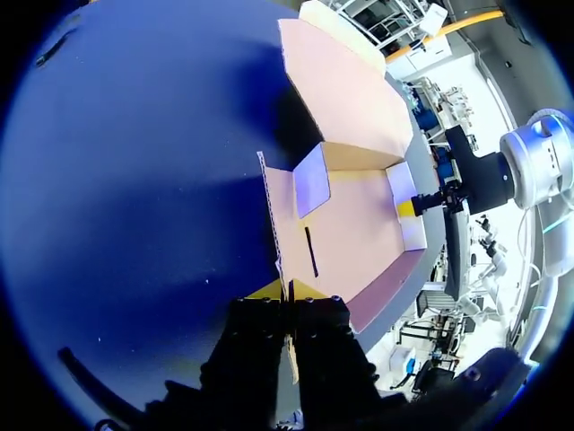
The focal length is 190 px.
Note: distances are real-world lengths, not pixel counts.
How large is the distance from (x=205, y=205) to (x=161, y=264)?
0.049 metres

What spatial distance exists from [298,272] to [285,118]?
14.0 centimetres

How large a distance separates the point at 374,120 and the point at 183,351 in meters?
0.268

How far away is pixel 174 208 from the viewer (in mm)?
104

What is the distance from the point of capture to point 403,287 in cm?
24.9

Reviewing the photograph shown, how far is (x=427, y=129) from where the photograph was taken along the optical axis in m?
3.043

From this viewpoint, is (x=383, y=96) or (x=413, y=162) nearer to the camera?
(x=383, y=96)

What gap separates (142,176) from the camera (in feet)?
0.309

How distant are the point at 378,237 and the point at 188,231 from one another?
0.675 ft

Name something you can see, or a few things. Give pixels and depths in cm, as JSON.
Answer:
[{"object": "short dark slit", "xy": [311, 252], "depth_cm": 15.4}]

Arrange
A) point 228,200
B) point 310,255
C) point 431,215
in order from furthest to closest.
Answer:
1. point 431,215
2. point 310,255
3. point 228,200

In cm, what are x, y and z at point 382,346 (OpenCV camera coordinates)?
(98.8, 142.3, 142.7)

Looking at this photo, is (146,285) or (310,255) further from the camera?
(310,255)

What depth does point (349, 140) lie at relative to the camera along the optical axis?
142mm

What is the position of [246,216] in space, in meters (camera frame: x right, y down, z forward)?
(-0.030, 0.004, 0.131)

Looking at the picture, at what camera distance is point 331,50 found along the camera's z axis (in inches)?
5.26

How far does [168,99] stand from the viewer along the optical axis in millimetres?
107

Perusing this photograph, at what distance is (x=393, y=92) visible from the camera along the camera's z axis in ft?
0.712
